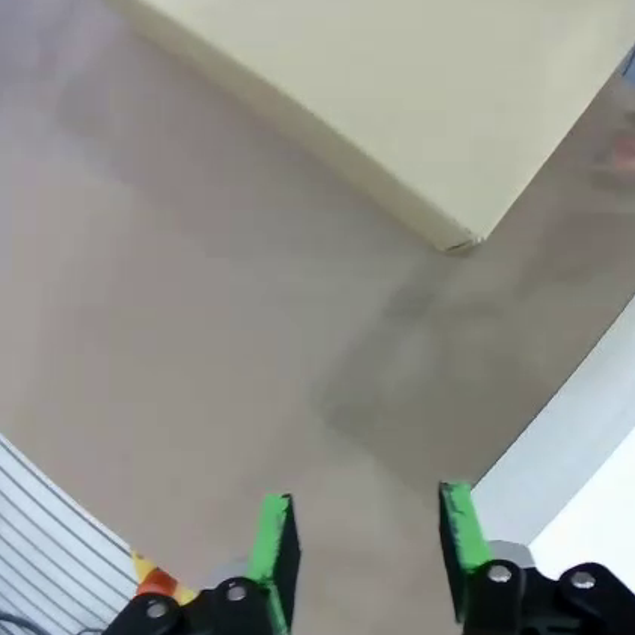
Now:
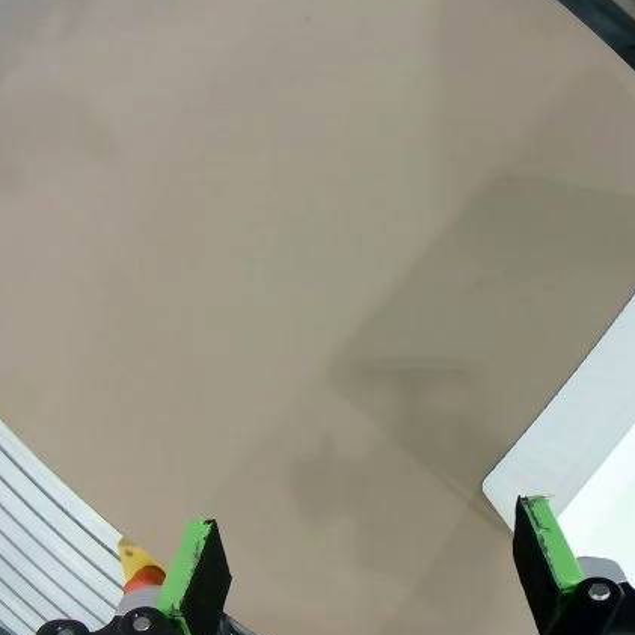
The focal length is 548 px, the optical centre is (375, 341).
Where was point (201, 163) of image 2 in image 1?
[182, 200]
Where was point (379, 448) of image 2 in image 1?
[364, 470]
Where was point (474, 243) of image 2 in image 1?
[454, 271]
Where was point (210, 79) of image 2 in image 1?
[187, 112]
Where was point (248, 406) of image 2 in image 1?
[240, 433]
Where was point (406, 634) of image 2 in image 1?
[395, 634]
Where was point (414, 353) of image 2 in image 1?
[395, 381]
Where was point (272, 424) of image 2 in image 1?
[263, 449]
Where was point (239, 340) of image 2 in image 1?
[228, 372]
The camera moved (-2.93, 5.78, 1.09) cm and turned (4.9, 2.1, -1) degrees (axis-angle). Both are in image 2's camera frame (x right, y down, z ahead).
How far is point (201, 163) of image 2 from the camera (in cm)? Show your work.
Same point in image 1: (182, 200)
Lens distortion: too large to triangulate
Depth by eye: about 39.1 cm
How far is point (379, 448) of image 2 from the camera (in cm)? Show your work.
Same point in image 1: (364, 470)
Lens distortion: small
Corrected for the turn = (364, 470) rotated by (-4.9, -2.1, 1) degrees = (341, 520)
Disparity in y = 520 - 448 = 72 px
Pixels from centre = 520 - 341 = 179 px
Depth = (focal length * move down - pixels from centre * move ahead) / disparity = (548 * 5.78 - 179 * 1.09) / 72 = (3167.44 - 195.11) / 72 = 2972.33 / 72 = 41.3 cm
